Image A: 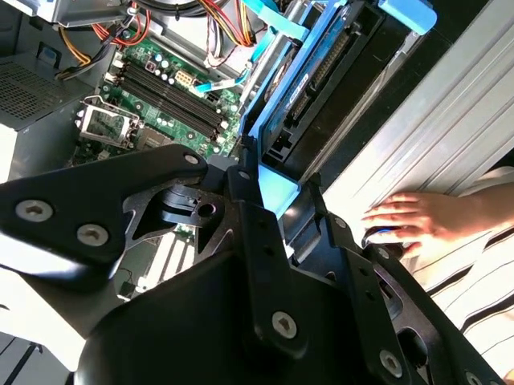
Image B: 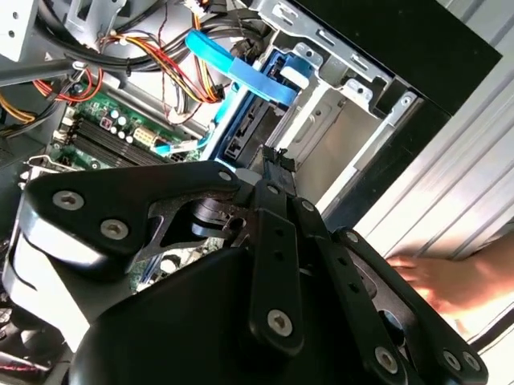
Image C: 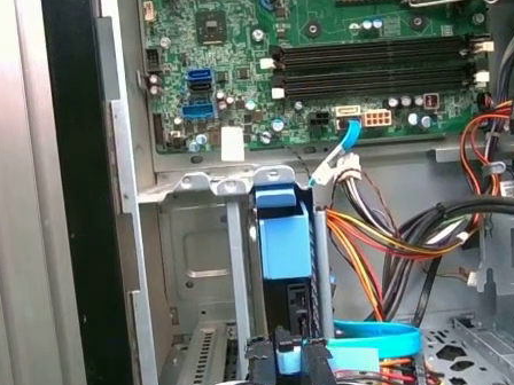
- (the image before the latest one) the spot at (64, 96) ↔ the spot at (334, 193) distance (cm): 26.3
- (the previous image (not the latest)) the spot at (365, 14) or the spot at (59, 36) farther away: spot at (59, 36)
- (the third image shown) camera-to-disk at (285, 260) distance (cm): 19.3
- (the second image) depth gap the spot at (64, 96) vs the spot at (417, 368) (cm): 20.9
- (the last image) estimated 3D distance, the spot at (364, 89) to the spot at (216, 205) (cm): 13.8
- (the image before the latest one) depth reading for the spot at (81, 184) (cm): 7.8
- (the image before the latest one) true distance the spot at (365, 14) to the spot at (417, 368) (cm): 14.8
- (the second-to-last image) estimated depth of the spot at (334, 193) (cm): 19.9
